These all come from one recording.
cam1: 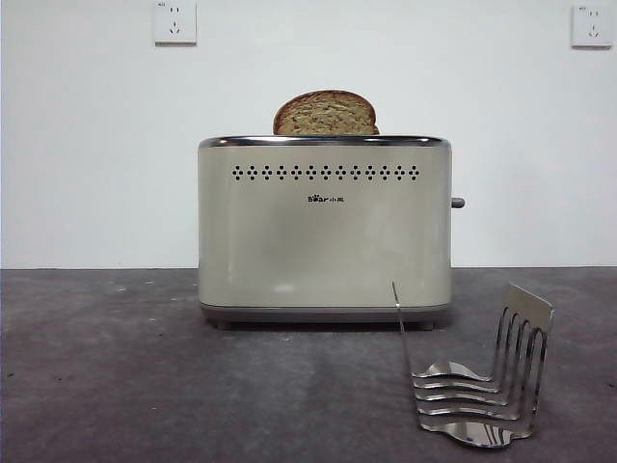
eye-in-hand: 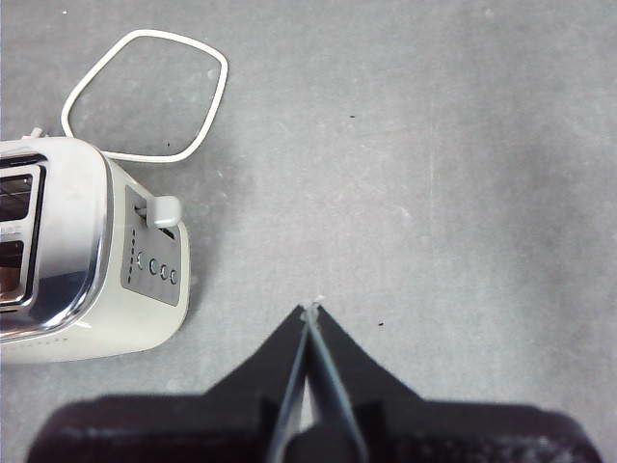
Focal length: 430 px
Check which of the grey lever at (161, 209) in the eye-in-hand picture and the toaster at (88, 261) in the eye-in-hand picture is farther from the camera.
grey lever
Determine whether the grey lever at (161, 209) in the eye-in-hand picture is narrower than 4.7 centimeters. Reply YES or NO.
YES
